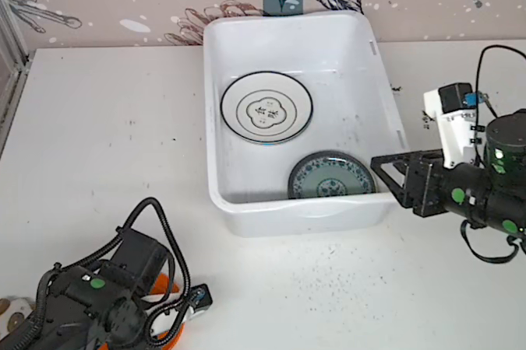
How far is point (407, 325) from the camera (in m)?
0.871
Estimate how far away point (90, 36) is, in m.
1.245
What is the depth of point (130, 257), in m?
0.694
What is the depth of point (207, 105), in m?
0.956
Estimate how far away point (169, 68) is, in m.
1.226
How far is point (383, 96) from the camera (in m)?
0.964
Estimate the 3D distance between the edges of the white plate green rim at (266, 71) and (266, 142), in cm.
15.8
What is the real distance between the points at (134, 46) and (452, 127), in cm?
81.6
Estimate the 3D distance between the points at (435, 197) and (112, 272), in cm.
38.6
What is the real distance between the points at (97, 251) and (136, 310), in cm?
8.7
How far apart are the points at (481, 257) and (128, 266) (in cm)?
40.5
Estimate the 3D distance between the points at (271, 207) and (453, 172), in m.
0.296
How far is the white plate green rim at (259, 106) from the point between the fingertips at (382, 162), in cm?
43.2
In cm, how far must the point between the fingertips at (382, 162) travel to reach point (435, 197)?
10.3
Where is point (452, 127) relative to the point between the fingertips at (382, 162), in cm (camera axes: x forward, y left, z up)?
-8.1, -6.1, 4.7
